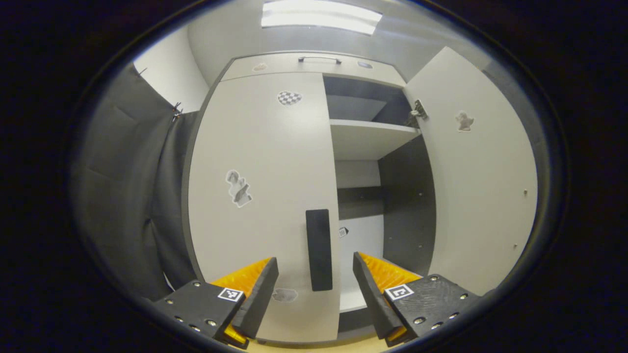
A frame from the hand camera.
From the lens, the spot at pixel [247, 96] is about 26.5 centimetres away.
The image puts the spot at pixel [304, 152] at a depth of 24.6 centimetres.
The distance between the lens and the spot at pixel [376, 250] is 53.8 centimetres.
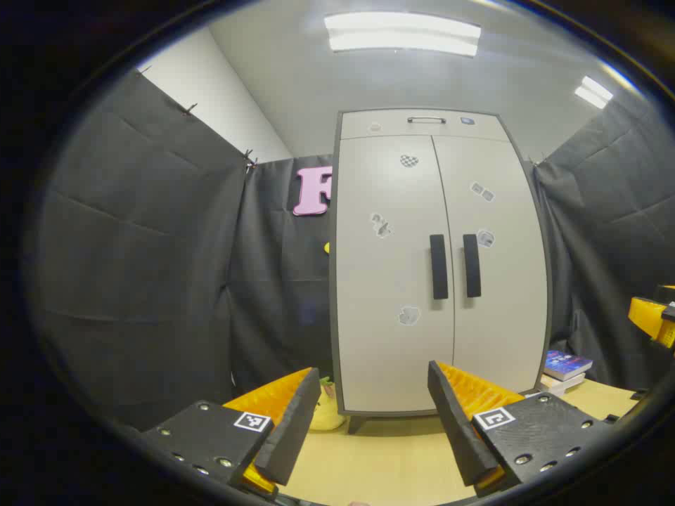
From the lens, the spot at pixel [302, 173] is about 124.3 centimetres away.
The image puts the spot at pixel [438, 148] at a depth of 51.6 centimetres.
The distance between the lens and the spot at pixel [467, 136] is 50.4 centimetres.
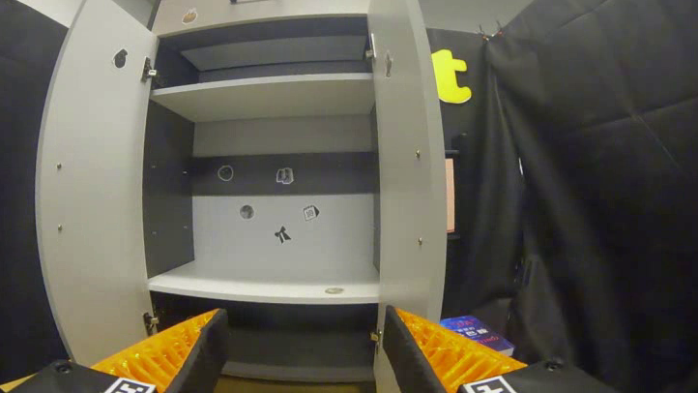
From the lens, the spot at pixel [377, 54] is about 43.6 centimetres away.
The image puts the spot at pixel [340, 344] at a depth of 68.5 centimetres.
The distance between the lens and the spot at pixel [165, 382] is 7.1 centimetres.
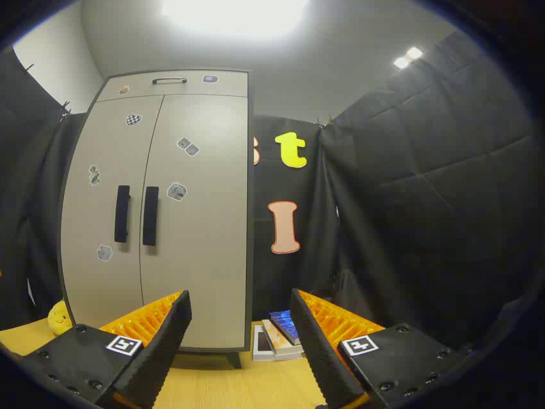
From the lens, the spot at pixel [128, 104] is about 43.7 centimetres away.
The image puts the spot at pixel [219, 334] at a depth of 41.2 centimetres.
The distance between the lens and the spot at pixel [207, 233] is 44.5 centimetres.
